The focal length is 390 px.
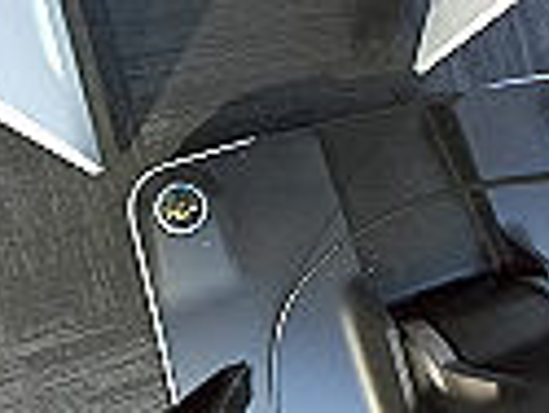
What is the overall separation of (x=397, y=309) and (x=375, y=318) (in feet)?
0.203

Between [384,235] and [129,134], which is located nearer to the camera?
[384,235]

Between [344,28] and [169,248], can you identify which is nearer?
[169,248]

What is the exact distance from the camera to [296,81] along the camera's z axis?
2.495 ft

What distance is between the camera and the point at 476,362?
1.122 feet

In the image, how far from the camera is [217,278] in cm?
42.5

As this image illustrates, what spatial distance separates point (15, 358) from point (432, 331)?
629mm

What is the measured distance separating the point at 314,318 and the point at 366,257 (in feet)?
0.348

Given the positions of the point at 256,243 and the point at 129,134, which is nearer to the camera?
the point at 256,243

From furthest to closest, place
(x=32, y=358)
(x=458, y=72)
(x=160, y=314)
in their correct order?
(x=458, y=72)
(x=32, y=358)
(x=160, y=314)

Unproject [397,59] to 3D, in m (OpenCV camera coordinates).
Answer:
(0.253, -0.302, 0.805)

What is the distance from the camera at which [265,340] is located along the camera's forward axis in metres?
0.418

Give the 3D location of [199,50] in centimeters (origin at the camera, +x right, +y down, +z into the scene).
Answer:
(-13.4, -28.2, 73.1)

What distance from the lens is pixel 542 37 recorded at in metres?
0.872

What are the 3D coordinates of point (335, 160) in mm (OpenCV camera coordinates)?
(82, -61, 520)

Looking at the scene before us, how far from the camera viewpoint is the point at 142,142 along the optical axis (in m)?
0.698

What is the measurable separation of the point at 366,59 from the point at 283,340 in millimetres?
603

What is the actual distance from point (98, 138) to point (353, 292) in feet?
1.646

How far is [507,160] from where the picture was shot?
1.663 feet

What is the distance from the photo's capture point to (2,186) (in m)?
0.648

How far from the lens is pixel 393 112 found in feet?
1.815

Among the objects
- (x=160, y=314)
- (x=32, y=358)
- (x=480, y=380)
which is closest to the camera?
(x=480, y=380)

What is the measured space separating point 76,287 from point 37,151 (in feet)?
0.755
